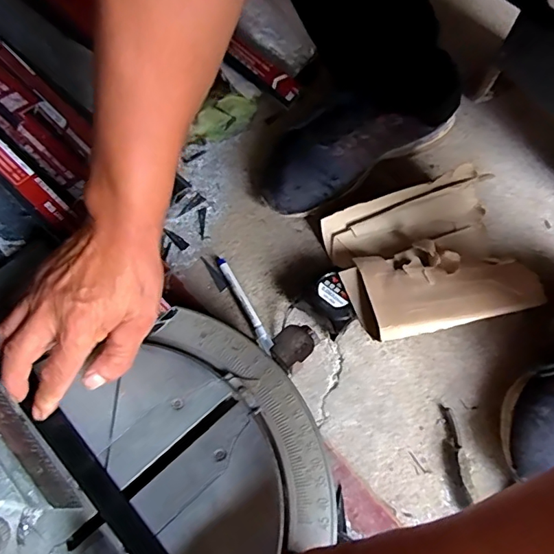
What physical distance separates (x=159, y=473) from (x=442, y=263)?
378 millimetres

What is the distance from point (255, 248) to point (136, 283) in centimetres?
24.7

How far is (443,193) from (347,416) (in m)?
0.295

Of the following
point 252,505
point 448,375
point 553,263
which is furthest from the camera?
point 553,263

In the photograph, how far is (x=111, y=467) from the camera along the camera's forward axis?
0.389 m

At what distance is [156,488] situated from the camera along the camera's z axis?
385 mm

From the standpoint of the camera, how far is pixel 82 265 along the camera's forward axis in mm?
361

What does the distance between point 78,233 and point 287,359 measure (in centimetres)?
20.5

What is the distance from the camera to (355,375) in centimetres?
53.9

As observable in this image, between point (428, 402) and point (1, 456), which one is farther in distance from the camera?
point (428, 402)

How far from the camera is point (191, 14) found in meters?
0.296

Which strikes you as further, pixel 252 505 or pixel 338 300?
pixel 338 300

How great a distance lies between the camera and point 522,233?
2.057 ft

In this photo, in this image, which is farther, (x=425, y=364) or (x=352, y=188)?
(x=352, y=188)

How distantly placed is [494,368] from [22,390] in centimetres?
48.0

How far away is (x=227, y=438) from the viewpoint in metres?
0.401

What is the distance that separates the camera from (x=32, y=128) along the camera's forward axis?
573 mm

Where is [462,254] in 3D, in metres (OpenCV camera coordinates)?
(0.222, -0.027, 0.591)

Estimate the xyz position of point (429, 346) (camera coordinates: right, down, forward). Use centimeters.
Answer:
(17.6, 8.0, 56.2)

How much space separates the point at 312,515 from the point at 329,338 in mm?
208

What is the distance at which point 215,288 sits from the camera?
1.898 feet

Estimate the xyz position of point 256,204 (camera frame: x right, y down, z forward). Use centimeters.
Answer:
(-2.7, -9.2, 62.8)

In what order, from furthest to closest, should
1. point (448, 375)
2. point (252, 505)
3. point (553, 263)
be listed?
point (553, 263) → point (448, 375) → point (252, 505)
